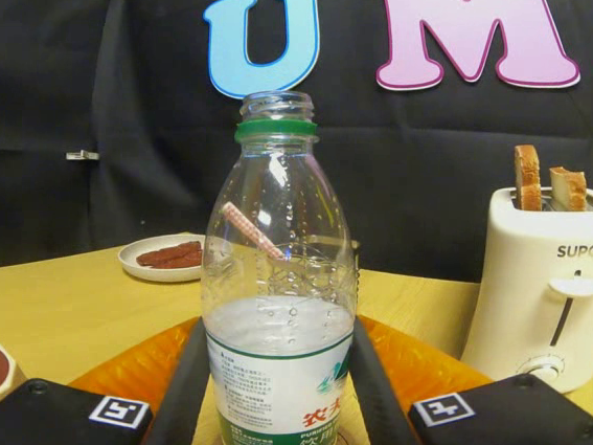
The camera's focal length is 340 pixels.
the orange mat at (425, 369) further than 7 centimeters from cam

Yes.

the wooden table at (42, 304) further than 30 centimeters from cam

Yes.

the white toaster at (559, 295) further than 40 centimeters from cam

No.

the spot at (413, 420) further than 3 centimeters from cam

Yes.

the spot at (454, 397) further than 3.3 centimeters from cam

Yes.

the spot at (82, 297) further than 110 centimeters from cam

No.

